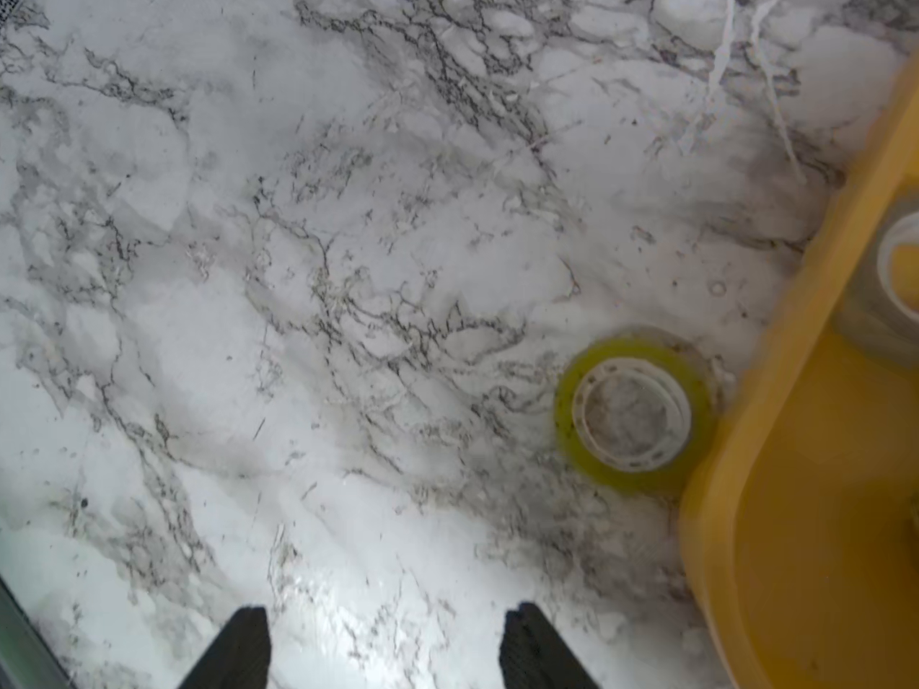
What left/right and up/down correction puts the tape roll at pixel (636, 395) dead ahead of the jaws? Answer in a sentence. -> The sideways and vertical offset from the gripper's axis to the tape roll at pixel (636, 395) is 8.9 centimeters to the right and 0.1 centimeters up.
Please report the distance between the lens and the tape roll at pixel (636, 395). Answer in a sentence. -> The tape roll at pixel (636, 395) has a depth from the camera of 17.5 centimeters.
